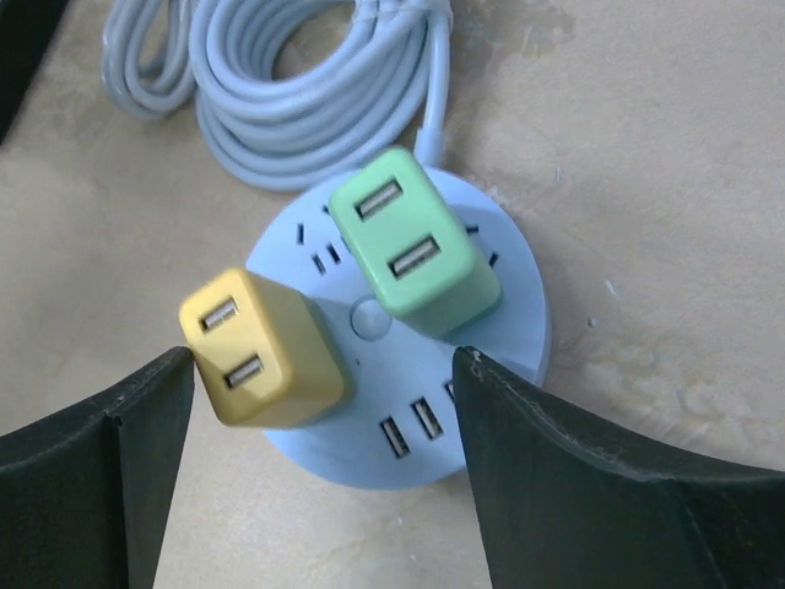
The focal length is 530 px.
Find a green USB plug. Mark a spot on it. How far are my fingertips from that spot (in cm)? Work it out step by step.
Where the fingertips would meet: pixel (323, 357), depth ~ 15.0 cm
Green USB plug: pixel (432, 279), depth ~ 12.2 cm
Forward = object depth - fingertip depth = 12.2 - 15.0 = -2.8 cm
Right of the fingertips ~ 2.5 cm
Down from the fingertips ~ -2.1 cm
Straight-line distance = sqrt(forward**2 + right**2 + down**2) = sqrt((-2.8)**2 + 2.5**2 + (-2.1)**2) = 4.3 cm
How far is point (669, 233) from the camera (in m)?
0.171
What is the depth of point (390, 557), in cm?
18.6
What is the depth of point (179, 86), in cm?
26.0
